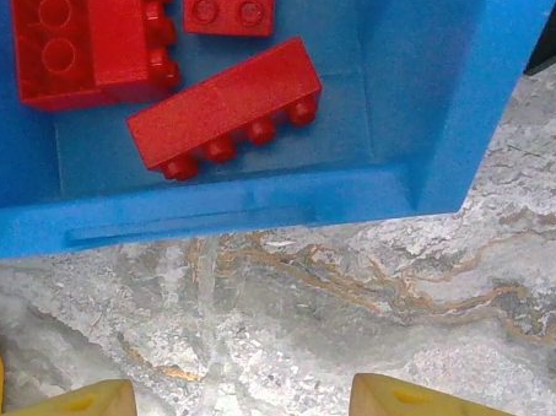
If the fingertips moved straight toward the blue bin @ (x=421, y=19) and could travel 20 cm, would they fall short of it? no
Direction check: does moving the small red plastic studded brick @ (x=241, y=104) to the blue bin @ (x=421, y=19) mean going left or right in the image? right
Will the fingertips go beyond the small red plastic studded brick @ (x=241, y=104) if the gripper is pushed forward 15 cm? yes
